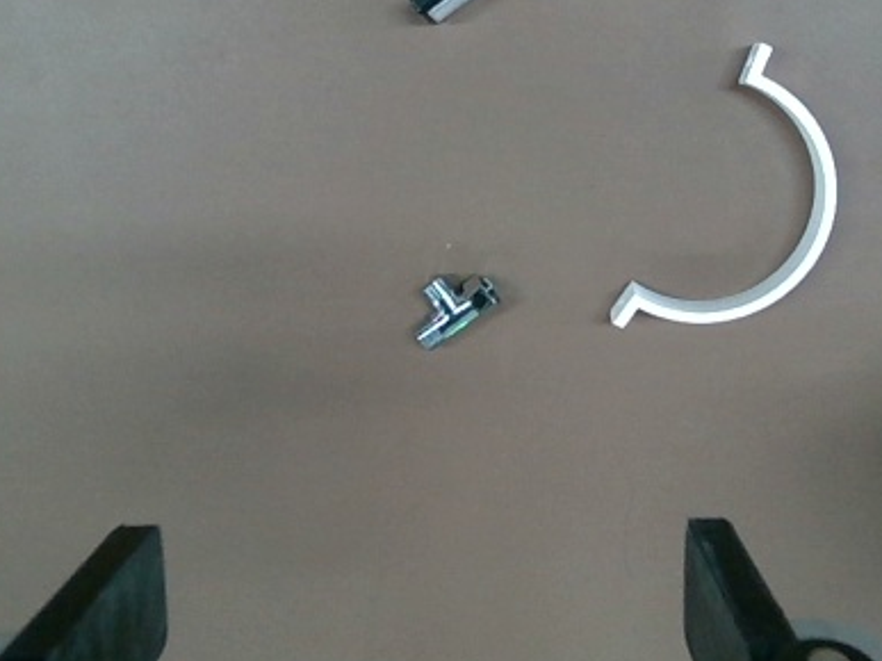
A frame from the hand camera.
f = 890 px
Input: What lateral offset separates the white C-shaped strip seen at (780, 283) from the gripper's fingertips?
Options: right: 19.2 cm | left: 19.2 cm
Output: right: 19.2 cm
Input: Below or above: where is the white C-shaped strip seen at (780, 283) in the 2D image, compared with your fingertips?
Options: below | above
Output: above
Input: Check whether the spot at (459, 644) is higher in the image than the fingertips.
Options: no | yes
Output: no
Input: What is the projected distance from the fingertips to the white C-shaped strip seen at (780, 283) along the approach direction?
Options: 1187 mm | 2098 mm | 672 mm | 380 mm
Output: 380 mm
